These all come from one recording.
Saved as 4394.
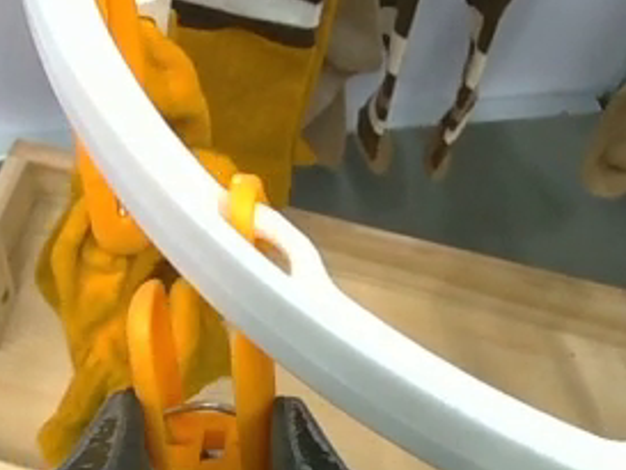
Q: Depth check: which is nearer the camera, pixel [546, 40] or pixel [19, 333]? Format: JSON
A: {"result": "pixel [19, 333]"}
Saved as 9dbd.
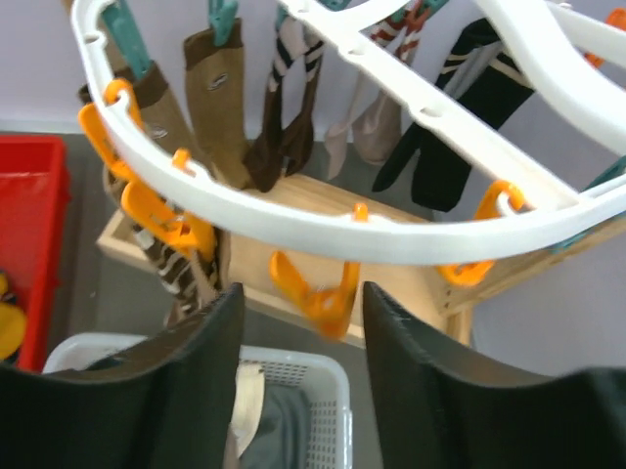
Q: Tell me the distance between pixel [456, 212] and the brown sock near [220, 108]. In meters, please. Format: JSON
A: {"result_m": 0.499}
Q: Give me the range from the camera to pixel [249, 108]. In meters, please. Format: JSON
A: {"result_m": 0.714}
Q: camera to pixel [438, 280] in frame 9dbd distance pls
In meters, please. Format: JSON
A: {"result_m": 0.670}
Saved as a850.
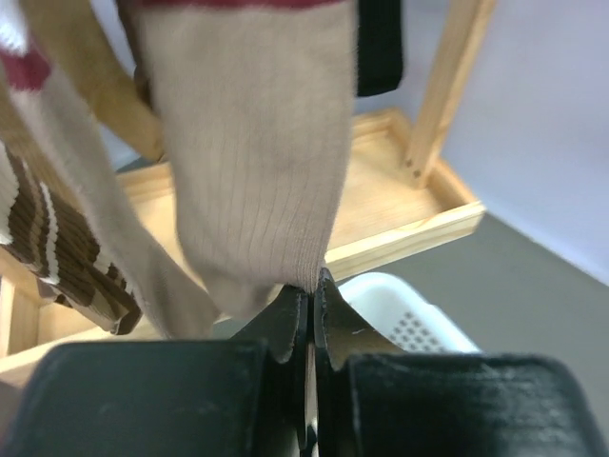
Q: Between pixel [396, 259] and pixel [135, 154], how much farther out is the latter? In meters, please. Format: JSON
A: {"result_m": 0.125}
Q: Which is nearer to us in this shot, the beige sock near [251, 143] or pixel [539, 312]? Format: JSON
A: {"result": "beige sock near [251, 143]"}
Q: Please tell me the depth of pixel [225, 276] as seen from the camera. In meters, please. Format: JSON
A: {"result_m": 0.136}
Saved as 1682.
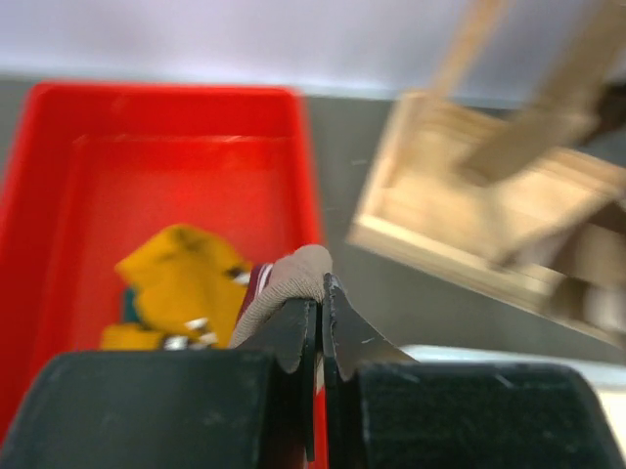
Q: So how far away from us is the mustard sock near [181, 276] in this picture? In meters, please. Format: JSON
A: {"result_m": 0.312}
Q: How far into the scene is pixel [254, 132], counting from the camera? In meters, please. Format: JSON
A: {"result_m": 0.499}
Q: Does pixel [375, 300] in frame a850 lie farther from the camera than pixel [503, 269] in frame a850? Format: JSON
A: {"result": false}
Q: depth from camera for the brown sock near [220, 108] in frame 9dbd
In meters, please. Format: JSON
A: {"result_m": 0.439}
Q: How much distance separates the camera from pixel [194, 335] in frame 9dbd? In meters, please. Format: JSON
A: {"result_m": 0.091}
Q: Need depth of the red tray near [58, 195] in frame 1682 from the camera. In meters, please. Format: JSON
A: {"result_m": 0.422}
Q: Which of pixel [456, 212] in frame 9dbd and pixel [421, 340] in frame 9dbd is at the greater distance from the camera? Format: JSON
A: {"result": "pixel [456, 212] in frame 9dbd"}
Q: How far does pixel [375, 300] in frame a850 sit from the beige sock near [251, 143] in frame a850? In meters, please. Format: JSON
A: {"result_m": 0.276}
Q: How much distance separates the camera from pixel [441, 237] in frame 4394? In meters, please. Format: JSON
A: {"result_m": 0.695}
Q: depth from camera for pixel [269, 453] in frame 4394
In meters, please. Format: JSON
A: {"result_m": 0.125}
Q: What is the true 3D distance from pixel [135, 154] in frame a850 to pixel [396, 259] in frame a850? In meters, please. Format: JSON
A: {"result_m": 0.449}
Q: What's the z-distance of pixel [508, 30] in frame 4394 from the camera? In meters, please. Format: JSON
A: {"result_m": 0.729}
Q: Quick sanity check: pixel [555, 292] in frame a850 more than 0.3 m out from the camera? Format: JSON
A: {"result": true}
